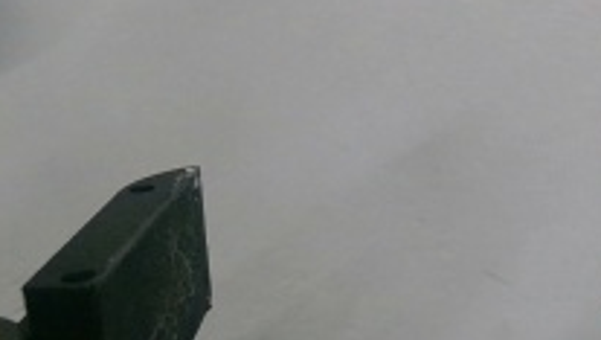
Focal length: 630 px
**Question:** how far between pixel (105, 33) and pixel (512, 39)
Measure in centimetres.
**Answer:** 11.6 centimeters

**Question:** Pixel (352, 262) from pixel (248, 62), distance (centimetres)?
**Answer:** 6.4 centimeters

**Question:** I want to know how far pixel (532, 103) is from the camera. Measure in centimetres.
**Answer:** 17.8 centimeters

**Question:** Taking 40 centimeters as the threshold, is pixel (268, 108) beyond it from the camera?
**Answer:** No

**Question:** Quick one: depth of pixel (248, 62) (centimetres)?
**Answer:** 18.0 centimeters

**Question:** Find the depth of pixel (512, 39). Measure in centimetres.
**Answer:** 18.6 centimeters

**Question:** which is deeper pixel (352, 262) or pixel (105, 33)
**Answer:** Pixel (105, 33)

